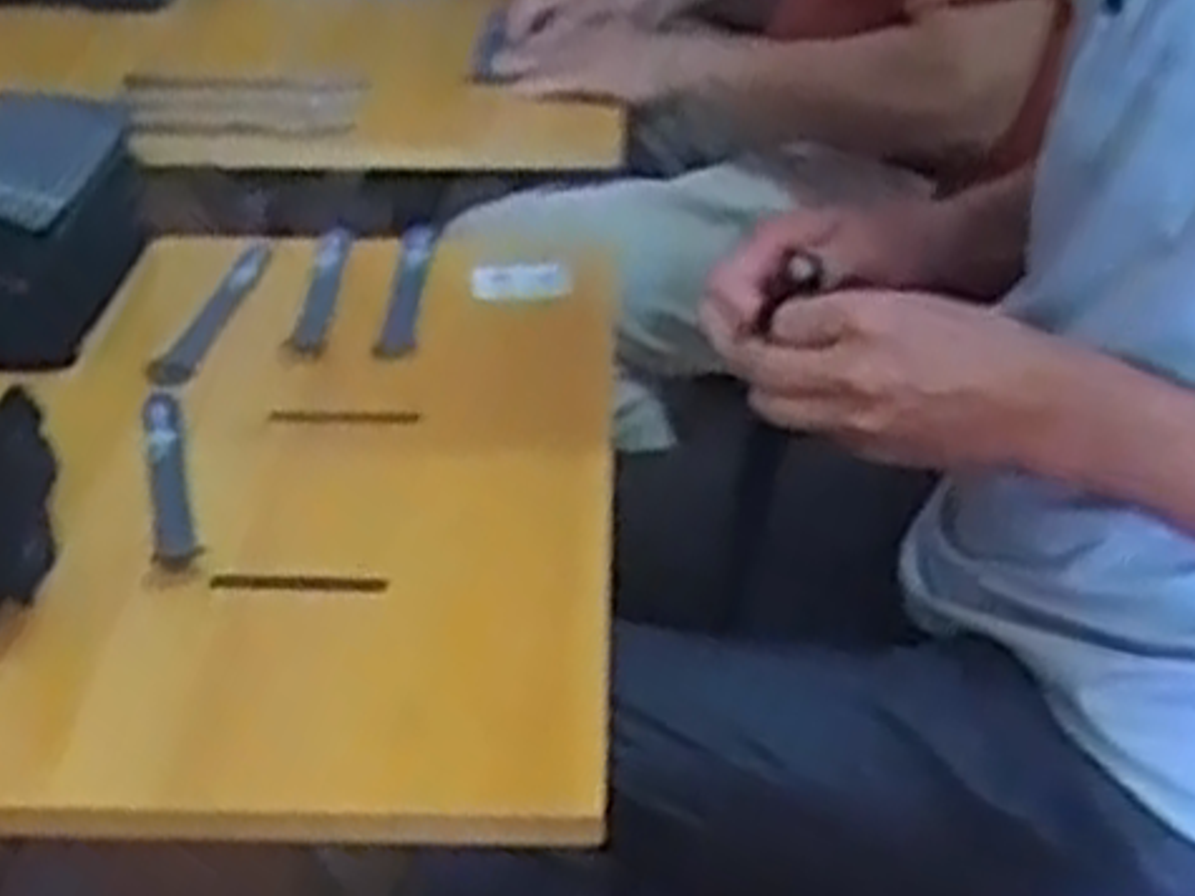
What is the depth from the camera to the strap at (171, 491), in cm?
93.6
